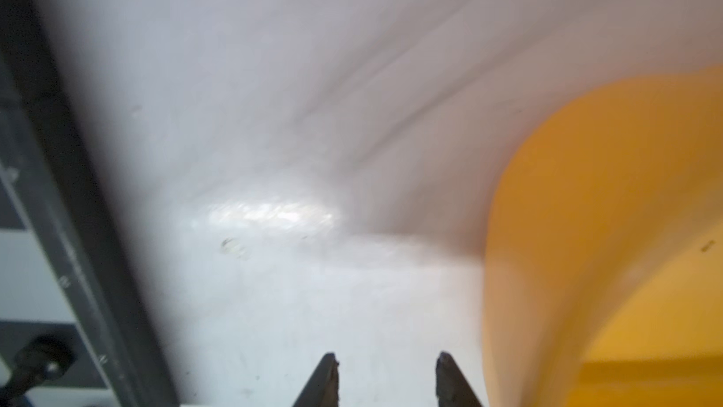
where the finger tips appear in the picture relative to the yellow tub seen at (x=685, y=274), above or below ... below
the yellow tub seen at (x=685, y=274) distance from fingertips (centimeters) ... 12.8
